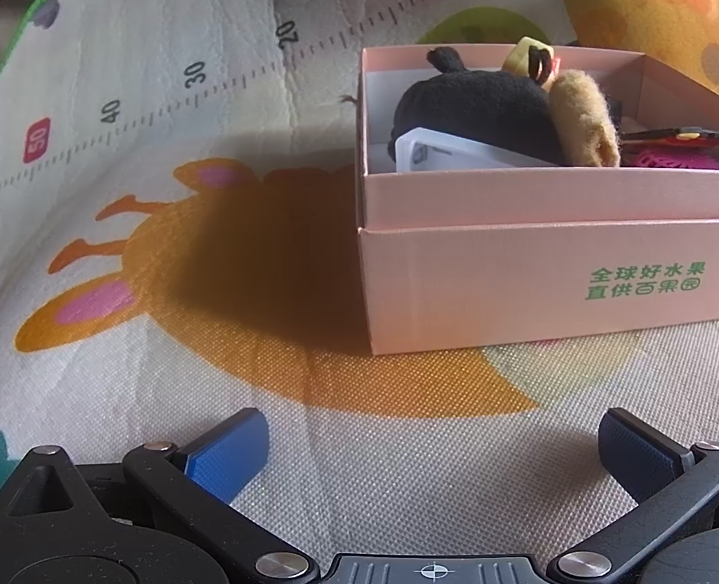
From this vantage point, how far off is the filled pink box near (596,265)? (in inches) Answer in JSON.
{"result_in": 6.1}
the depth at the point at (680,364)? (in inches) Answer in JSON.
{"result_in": 6.4}
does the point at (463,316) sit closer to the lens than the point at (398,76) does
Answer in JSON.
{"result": true}
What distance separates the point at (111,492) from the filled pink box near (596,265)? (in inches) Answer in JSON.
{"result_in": 6.0}
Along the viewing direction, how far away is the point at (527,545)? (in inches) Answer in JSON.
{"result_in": 4.8}
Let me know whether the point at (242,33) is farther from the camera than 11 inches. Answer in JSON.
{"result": true}
